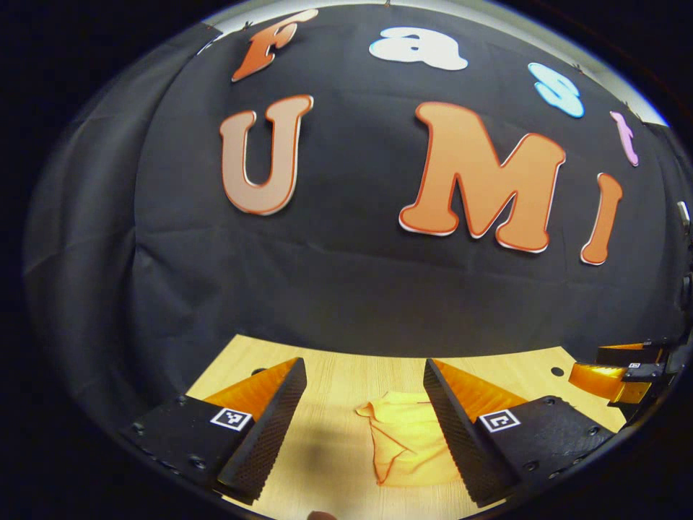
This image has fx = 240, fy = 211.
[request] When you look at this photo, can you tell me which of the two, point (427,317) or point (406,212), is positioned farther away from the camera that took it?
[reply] Point (427,317)
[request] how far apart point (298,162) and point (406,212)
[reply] 27 cm
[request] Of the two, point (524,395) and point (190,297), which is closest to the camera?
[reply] Point (524,395)
